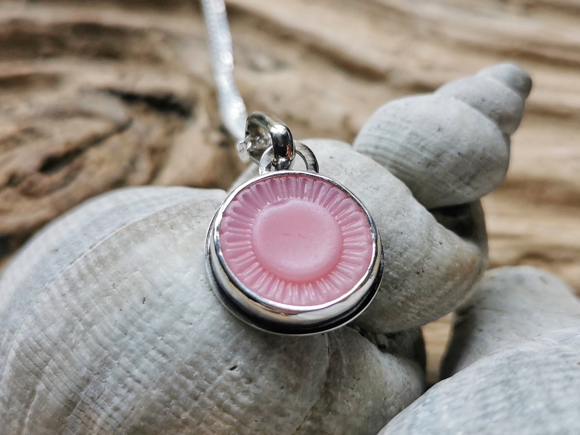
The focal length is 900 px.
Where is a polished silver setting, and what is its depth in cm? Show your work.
Position in the image: (286, 312)
Edges: (207, 271), (374, 295)
Size in the image = sqrt((374 - 207)^2 + (295 - 271)^2) = 169 px
Real size ≈ 1.4 cm
Depth = focal length * real size / size in the image = 900 * 1.4 / 169 = 7.5 cm
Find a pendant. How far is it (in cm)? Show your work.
Position in the image: (292, 241)
Edges: (254, 112), (319, 333)
Size in the image = sqrt((319 - 254)^2 + (333 - 112)^2) = 230 px
Real size ≈ 2.0 cm
Depth = focal length * real size / size in the image = 900 * 2.0 / 230 = 7.8 cm
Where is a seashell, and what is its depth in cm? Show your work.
Position in the image: (451, 135)
Edges: (387, 168), (529, 91)
Size in the image = sqrt((529 - 387)^2 + (168 - 91)^2) = 162 px
Real size ≈ 1.7 cm
Depth = focal length * real size / size in the image = 900 * 1.7 / 162 = 9.4 cm
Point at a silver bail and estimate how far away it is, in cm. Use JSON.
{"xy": [268, 139], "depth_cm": 9.1}
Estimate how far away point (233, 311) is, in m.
0.08
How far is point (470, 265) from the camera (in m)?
0.09
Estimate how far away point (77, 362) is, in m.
0.08
